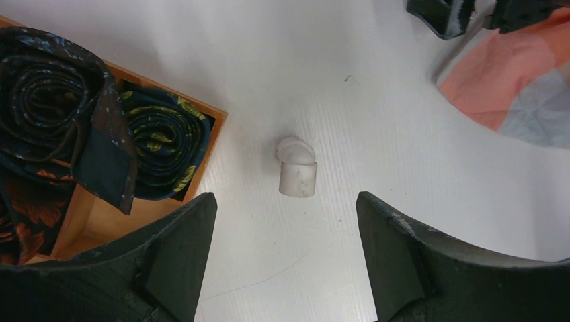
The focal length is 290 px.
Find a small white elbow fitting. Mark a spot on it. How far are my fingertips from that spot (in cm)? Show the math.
Where the fingertips would meet: pixel (285, 198), depth ≈ 14.9 cm
Small white elbow fitting: pixel (294, 152), depth ≈ 26.6 cm
Ahead = object depth - fingertip depth = 26.6 - 14.9 = 11.7 cm
Right of the fingertips ≈ 0.6 cm
Down from the fingertips ≈ -2.7 cm
Straight-line distance = √(ahead² + right² + down²) = √(11.7² + 0.6² + (-2.7)²) = 12.0 cm
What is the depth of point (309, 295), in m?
0.347
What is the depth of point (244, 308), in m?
0.336
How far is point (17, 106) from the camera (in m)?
0.217
